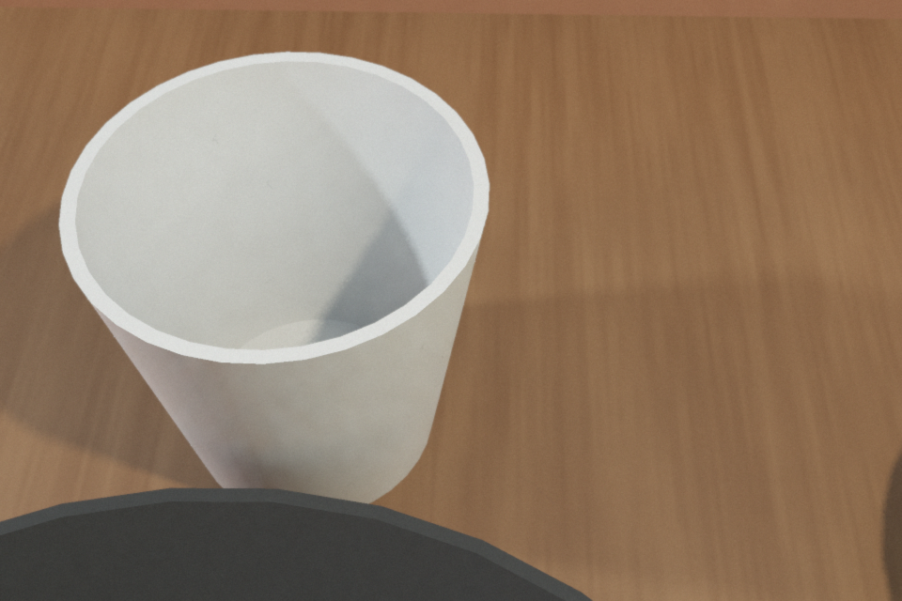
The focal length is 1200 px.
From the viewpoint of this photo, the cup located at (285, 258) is 11.7 inches away.
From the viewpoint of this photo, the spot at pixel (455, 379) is 12.0 inches away.
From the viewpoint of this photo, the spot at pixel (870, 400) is 11.8 inches away.
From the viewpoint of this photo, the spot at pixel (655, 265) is 12.9 inches away.
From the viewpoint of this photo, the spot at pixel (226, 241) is 11.3 inches away.
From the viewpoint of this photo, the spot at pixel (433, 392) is 10.3 inches away.
